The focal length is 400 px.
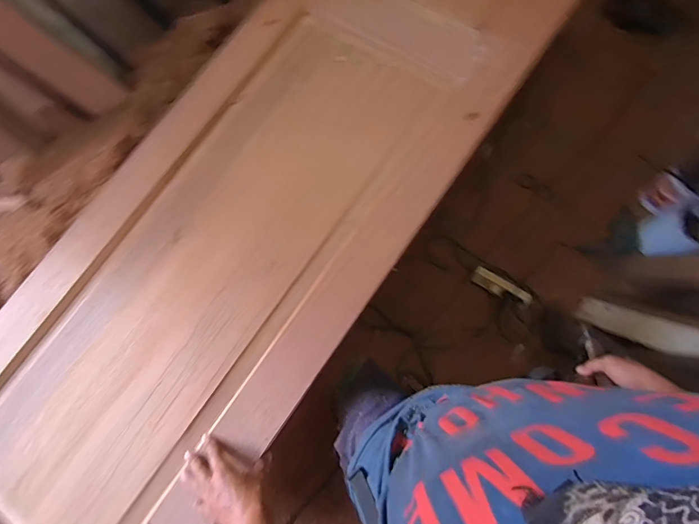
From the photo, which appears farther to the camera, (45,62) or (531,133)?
(531,133)

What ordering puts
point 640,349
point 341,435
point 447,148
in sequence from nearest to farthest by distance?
point 341,435 → point 447,148 → point 640,349

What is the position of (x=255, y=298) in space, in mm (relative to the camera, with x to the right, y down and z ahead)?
(-184, 71, 774)

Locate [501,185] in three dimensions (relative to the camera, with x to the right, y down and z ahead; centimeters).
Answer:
(60.3, -30.5, 163.6)

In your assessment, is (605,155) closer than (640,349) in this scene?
No

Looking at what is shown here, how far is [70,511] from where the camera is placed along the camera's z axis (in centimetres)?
69.6

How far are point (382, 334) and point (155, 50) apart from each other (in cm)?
115.8

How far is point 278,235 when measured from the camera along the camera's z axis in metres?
0.834

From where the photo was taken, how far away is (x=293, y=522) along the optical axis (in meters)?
1.363

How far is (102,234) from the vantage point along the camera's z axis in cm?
84.7

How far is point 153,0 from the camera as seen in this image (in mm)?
1026

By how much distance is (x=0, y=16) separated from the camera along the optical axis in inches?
33.31

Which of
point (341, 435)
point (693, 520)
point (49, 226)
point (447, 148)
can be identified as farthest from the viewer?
point (49, 226)

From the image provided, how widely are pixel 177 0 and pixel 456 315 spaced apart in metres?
1.321

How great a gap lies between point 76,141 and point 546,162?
1629mm

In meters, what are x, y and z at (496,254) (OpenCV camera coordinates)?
(0.606, -0.031, 1.693)

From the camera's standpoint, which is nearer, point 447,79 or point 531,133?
point 447,79

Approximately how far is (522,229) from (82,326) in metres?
1.520

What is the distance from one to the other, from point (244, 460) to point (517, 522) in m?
0.560

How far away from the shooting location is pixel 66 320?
0.764 metres

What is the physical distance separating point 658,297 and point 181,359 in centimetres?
147.9

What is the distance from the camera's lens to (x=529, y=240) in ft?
5.371

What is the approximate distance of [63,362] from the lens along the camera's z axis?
75.3cm
